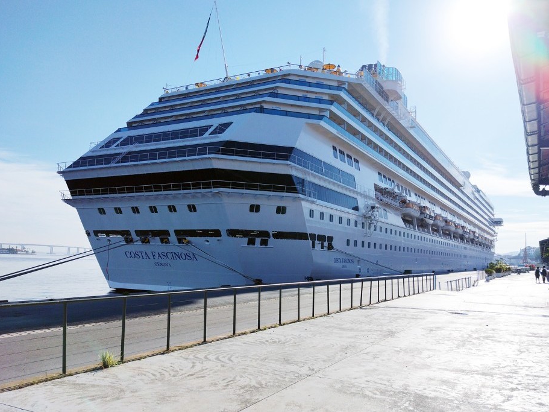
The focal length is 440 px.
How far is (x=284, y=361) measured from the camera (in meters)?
7.04

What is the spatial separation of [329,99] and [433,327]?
1038 inches

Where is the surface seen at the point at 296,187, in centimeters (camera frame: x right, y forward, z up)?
(129, 2546, 105)

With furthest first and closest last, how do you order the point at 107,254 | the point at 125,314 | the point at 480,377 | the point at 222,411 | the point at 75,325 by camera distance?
the point at 107,254, the point at 75,325, the point at 125,314, the point at 480,377, the point at 222,411

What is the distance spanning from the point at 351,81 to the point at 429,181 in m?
26.9

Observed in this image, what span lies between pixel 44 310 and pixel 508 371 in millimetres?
7297

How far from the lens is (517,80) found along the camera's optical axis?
35.4 ft

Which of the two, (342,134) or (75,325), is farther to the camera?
(342,134)

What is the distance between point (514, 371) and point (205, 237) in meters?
20.0

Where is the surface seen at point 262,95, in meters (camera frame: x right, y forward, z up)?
(-0.87, 32.25, 8.09)

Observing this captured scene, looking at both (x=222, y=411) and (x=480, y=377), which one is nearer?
(x=222, y=411)

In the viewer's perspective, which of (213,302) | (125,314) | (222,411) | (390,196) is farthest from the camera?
(390,196)

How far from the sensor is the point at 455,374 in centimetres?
620

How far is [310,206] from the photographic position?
87.3 feet

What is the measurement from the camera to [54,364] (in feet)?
21.5

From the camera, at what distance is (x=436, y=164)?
67106 mm

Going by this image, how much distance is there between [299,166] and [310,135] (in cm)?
446

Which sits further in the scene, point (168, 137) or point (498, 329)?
point (168, 137)

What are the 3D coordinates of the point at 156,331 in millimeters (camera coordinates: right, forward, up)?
(-2659, 10083, -2838)

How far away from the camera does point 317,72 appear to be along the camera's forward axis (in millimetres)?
36695

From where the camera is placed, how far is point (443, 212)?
67758 millimetres

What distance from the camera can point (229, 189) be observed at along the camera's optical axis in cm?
2384

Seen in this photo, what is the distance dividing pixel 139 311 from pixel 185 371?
293 centimetres
